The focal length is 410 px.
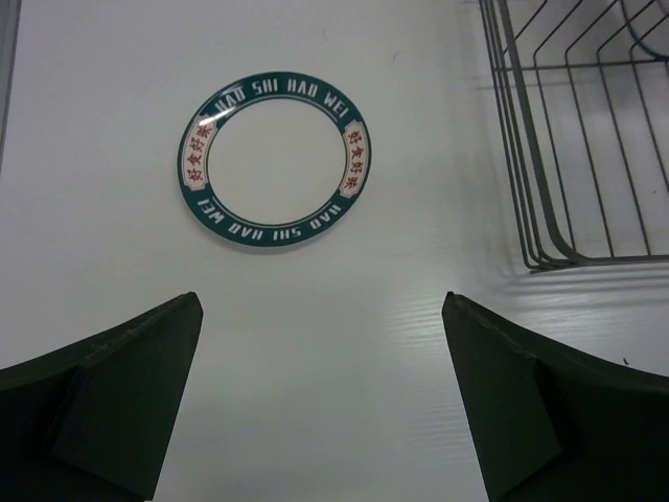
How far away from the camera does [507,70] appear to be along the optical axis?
396mm

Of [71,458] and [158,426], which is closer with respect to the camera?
[71,458]

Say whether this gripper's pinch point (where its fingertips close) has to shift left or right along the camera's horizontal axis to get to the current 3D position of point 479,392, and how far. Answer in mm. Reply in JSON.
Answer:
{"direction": "right", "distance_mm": 45}

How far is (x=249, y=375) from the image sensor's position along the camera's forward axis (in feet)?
1.11

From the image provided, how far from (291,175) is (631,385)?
13.68 inches

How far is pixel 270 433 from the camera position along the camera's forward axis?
326 millimetres

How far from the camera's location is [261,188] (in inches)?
15.05

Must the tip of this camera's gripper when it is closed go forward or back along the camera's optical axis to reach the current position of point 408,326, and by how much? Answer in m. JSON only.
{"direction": "forward", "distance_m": 0.195}

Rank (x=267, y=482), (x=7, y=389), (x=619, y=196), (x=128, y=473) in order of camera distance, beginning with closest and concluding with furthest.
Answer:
(x=7, y=389), (x=128, y=473), (x=267, y=482), (x=619, y=196)

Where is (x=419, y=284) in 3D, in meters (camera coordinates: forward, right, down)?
(0.353, 0.070, 0.028)

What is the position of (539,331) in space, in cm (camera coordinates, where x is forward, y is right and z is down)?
(33.8, 16.7, 6.6)

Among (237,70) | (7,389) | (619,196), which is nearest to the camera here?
(7,389)

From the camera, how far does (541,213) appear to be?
0.36 metres

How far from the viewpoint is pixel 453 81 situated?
40.7 cm

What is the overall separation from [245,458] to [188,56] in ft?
1.30

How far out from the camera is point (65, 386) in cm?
7.5

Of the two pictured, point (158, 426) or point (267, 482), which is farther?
point (267, 482)

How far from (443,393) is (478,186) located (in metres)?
0.18

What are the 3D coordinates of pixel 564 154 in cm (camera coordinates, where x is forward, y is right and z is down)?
(37.9, 21.1, -9.1)

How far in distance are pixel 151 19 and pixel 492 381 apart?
20.24 inches

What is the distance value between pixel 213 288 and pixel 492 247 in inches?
9.77

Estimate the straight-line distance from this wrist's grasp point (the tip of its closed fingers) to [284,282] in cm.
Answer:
21.4

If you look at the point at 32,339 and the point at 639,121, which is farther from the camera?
the point at 639,121

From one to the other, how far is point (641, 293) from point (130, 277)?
44.4 centimetres

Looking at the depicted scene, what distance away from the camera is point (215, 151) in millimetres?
394

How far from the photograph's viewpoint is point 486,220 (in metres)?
0.37

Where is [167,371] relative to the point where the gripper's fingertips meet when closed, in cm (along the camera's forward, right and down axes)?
(-3.0, -4.3, 1.7)
